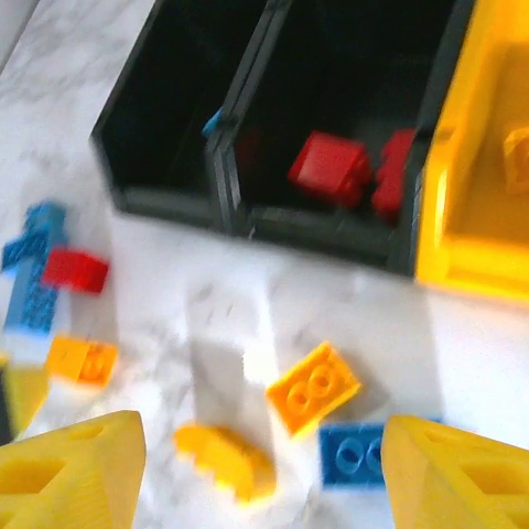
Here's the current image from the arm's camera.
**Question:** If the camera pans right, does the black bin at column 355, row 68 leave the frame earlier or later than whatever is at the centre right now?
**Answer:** later

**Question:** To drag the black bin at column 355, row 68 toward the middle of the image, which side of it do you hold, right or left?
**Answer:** left

